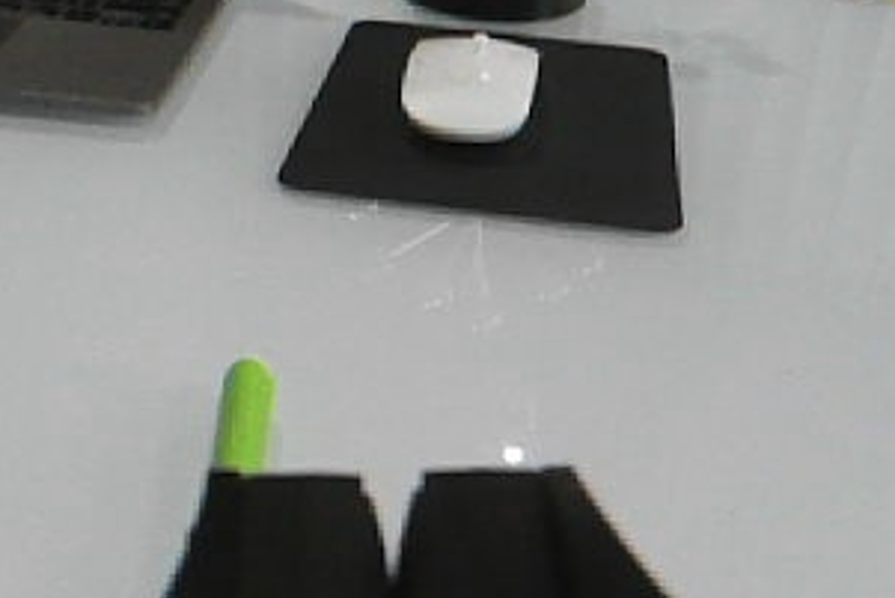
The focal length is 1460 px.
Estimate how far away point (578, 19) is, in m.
0.80
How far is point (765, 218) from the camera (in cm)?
59.3
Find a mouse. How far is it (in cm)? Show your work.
Location: (468, 87)
Endpoints: (402, 76), (531, 97)
Size in pixels = sqrt((531 - 402)^2 + (97 - 76)^2) = 131 px
True size ≈ 5.7 cm
Distance from the camera = focal length * true size / size in pixels = 1460 * 5.7 / 131 = 63.5 cm
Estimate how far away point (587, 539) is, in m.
0.10
